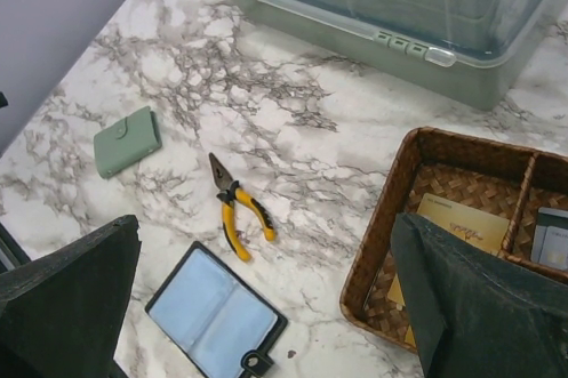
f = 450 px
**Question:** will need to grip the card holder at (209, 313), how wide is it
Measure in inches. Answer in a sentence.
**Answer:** The width across the card holder at (209, 313) works out to 4 in.

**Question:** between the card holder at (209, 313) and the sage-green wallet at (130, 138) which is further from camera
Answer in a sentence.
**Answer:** From the camera's viewpoint, the farther of the card holder at (209, 313) and the sage-green wallet at (130, 138) is the sage-green wallet.

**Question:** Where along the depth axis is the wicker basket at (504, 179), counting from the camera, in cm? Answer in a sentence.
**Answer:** Looking through the camera, the wicker basket at (504, 179) is about 44 cm away.

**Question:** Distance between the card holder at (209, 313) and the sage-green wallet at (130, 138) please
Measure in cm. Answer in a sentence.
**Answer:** The straight-line distance between the card holder at (209, 313) and the sage-green wallet at (130, 138) is 29 cm.

